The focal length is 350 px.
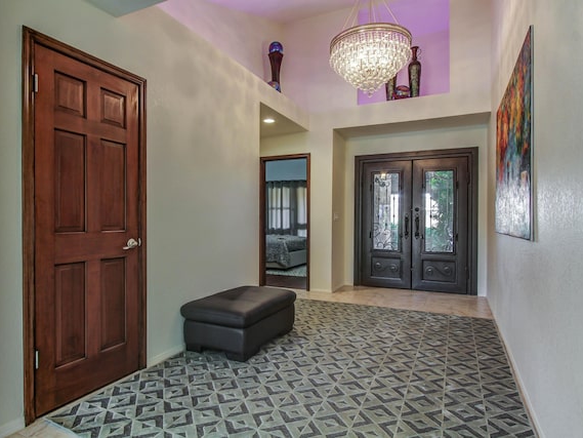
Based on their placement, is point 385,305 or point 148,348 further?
point 385,305

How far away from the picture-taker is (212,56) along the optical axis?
10.9ft

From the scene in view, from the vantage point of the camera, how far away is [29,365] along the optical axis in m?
1.85

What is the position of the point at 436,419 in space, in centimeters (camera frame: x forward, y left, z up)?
(202, -81, -112)

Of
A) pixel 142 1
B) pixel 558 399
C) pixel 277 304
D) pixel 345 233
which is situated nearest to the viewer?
pixel 558 399

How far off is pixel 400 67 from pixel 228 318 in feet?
9.68

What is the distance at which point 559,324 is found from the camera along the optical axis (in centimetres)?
160

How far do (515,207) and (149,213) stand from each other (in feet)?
8.67

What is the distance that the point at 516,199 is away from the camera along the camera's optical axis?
251 centimetres

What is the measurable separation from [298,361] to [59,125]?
2311 mm

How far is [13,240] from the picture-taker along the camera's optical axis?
1.78 metres

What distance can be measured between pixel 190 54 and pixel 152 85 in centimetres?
58

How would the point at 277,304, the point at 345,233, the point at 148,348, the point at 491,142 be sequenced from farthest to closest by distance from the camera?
1. the point at 345,233
2. the point at 491,142
3. the point at 277,304
4. the point at 148,348

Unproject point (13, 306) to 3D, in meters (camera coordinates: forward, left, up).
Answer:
(1.78, 1.44, -0.45)

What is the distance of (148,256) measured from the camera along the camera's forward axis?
103 inches

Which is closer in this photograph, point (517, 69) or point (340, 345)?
point (517, 69)

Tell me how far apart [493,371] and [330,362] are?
119 centimetres

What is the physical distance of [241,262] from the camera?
380 centimetres

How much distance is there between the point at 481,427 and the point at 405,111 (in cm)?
398

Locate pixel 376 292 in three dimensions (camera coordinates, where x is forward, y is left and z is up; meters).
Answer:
(5.43, -1.29, -1.12)

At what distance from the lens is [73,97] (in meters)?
2.08

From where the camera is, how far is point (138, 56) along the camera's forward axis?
2.56 metres

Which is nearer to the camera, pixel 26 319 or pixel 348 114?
pixel 26 319
